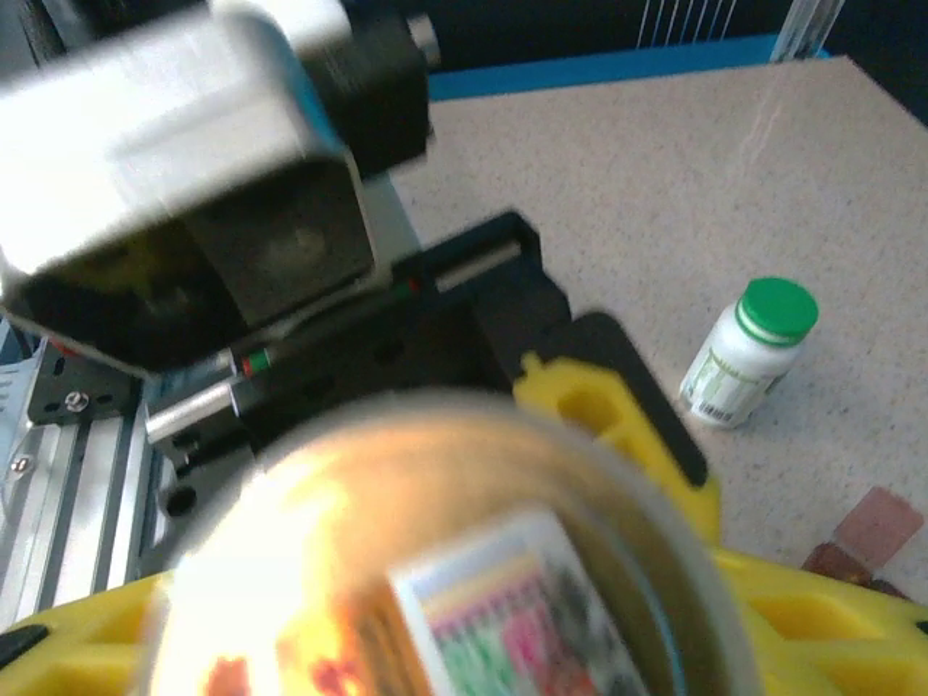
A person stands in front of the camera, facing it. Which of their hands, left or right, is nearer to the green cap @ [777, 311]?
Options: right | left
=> left
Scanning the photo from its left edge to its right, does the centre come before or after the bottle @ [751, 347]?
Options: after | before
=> before
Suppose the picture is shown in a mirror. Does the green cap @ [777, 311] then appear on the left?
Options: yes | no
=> yes
